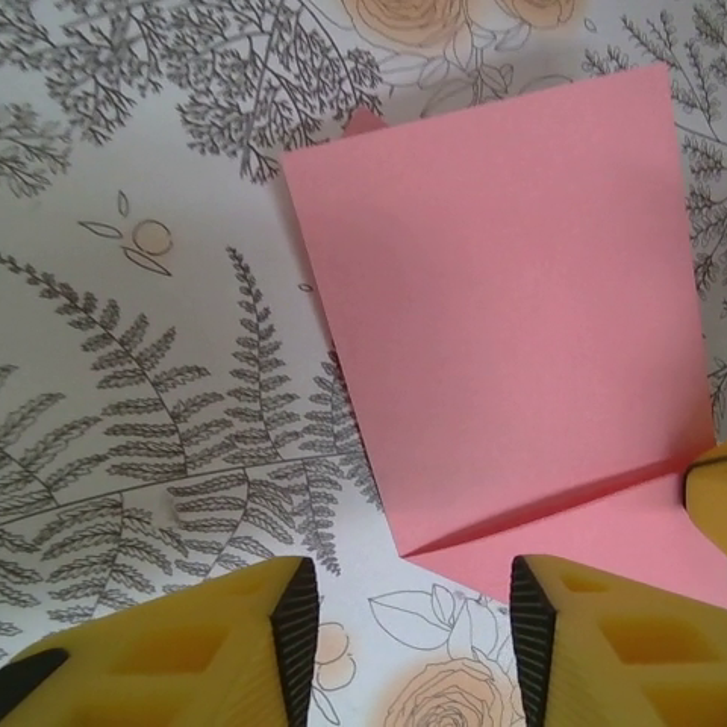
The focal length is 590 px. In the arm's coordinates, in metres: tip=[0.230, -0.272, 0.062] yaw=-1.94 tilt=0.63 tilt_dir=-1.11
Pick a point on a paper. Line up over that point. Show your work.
Paper: pixel (505, 288)
Going straight down, the gripper lands at: (319, 512)
Gap right in the picture ≈ 0.042 m
Gap up in the picture ≈ 0.052 m
Picture right, in the arm's axes = (cos(yaw), sin(yaw)) = (cos(-1.94), sin(-1.94)) = (-0.361, -0.933)
Picture up, in the arm's axes = (-sin(yaw), cos(yaw)) = (0.933, -0.361)
Move = gap right × picture right + gap up × picture up = 0.042 × (-0.361, -0.933) + 0.052 × (0.933, -0.361) = (0.033, -0.058) m
Goal = tip + move = (0.230, -0.272) + (0.033, -0.058) = (0.263, -0.330) m
Distance to move = √(0.033² + (-0.058)²) = 0.067 m
Lined up already (within 0.02 m)? 0.067 ≥ 0.02, so no
